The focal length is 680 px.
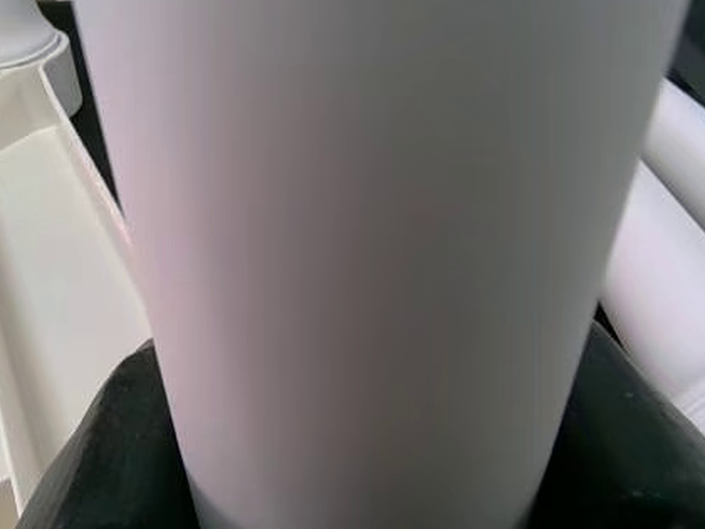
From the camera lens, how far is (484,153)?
0.05 meters

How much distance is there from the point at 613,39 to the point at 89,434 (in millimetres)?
55

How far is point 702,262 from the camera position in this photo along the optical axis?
22.7 cm

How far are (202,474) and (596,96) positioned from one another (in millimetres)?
44

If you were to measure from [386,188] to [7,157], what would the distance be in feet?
0.93

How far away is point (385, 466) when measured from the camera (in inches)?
2.09

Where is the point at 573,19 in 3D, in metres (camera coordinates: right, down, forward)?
(0.014, -0.016, 0.047)

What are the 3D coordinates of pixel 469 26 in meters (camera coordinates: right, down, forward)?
(0.007, -0.015, 0.045)

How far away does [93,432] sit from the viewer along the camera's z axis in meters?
0.06

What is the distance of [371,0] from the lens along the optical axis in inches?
1.70

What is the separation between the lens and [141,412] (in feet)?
0.21

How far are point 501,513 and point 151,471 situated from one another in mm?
31

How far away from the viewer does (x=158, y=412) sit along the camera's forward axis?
2.54 inches

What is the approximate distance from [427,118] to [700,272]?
0.20m

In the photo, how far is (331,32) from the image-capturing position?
0.04m

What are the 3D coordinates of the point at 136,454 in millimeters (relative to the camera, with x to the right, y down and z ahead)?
(-20, 17, 60)

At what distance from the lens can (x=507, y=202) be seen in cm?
5.3

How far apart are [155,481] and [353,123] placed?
0.04 m
